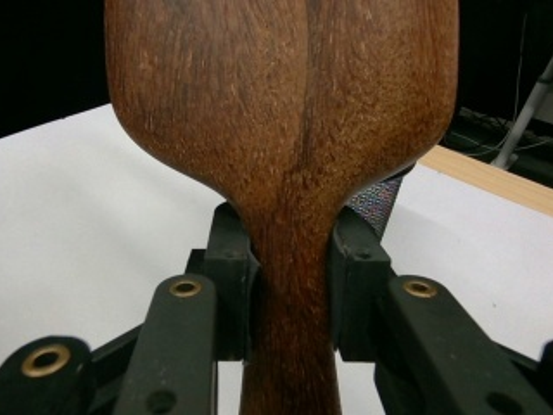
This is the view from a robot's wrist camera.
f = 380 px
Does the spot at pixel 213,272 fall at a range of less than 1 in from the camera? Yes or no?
no
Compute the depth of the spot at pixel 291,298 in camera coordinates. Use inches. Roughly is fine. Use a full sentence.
Measured from the camera, the spot at pixel 291,298 is 3 in away.
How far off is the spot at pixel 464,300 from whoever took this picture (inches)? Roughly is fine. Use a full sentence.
The spot at pixel 464,300 lies at roughly 12 in from the camera.
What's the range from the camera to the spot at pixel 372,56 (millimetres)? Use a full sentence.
In this image, the depth of the spot at pixel 372,56 is roughly 80 mm.
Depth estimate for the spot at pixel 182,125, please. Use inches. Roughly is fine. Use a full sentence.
The spot at pixel 182,125 appears at a camera distance of 3 in.
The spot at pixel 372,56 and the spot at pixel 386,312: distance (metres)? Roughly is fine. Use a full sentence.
The vector from the spot at pixel 372,56 to the spot at pixel 386,312 has a length of 0.05 m.
